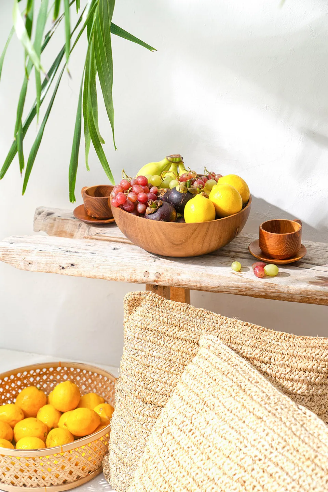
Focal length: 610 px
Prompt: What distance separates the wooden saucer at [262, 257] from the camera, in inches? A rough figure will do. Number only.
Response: 51

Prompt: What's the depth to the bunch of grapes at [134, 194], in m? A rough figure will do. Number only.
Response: 1.30

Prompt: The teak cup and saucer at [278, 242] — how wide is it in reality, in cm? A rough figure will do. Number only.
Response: 12

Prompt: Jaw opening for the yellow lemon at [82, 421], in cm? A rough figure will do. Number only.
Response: 6

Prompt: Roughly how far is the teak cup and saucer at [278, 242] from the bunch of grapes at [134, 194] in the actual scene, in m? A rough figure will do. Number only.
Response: 0.32

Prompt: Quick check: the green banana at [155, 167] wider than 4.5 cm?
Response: No.

